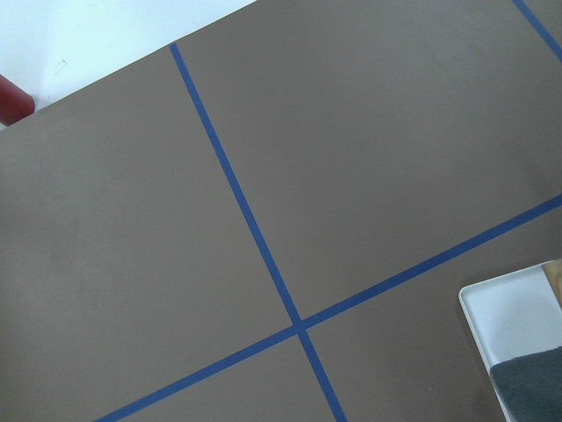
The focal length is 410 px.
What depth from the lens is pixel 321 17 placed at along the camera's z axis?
518mm

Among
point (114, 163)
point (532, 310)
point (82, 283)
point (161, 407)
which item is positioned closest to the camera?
point (532, 310)

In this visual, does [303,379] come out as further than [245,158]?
No

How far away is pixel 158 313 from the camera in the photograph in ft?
1.49

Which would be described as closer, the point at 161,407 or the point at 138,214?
the point at 161,407

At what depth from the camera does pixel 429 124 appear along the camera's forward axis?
463mm

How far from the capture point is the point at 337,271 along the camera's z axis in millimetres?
437

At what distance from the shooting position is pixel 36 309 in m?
0.48

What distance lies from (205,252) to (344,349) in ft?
0.60

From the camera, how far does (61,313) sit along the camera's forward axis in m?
0.47

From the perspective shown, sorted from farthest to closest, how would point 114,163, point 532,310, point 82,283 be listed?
point 114,163 → point 82,283 → point 532,310

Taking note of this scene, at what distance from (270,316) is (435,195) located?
22.0 centimetres

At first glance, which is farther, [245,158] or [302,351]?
[245,158]

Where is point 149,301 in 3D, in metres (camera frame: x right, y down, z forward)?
(-0.148, 0.099, 0.458)

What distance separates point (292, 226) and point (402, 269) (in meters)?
0.13

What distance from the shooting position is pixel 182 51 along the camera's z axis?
1.764 feet

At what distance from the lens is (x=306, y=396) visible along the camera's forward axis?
411 mm

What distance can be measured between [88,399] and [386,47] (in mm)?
527

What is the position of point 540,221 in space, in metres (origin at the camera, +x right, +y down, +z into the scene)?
(0.266, 0.009, 0.419)

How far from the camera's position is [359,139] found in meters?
0.47

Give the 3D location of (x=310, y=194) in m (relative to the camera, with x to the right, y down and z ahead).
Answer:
(0.033, -0.021, 0.462)

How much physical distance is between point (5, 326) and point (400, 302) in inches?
17.76

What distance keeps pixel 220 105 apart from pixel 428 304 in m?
0.33
